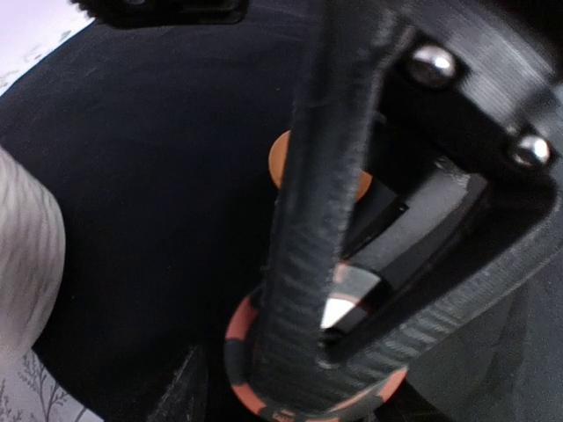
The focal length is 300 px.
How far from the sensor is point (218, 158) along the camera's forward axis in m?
0.14

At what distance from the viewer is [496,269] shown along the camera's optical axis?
0.04 m

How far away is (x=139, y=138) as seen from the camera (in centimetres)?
14.4

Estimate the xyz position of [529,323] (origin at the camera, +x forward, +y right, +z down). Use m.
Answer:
(0.099, 0.117, 0.054)

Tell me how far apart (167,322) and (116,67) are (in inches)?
7.14

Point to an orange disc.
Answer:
(278,157)

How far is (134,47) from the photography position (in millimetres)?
193

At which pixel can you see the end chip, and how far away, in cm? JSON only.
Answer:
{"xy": [239, 348], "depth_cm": 5.4}

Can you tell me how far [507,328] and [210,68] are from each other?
0.713ft

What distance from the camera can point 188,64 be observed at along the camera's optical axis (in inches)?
6.98

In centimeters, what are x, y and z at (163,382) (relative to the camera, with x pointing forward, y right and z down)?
(6.6, -3.1, 4.6)

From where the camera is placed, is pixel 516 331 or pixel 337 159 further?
pixel 516 331

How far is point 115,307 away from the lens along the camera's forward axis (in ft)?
0.33

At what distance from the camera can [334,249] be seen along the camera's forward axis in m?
0.04

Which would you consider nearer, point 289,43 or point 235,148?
point 235,148

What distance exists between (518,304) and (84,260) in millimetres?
198

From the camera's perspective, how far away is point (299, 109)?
37 mm

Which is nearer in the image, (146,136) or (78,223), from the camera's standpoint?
(78,223)

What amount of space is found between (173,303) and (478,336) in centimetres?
12.5
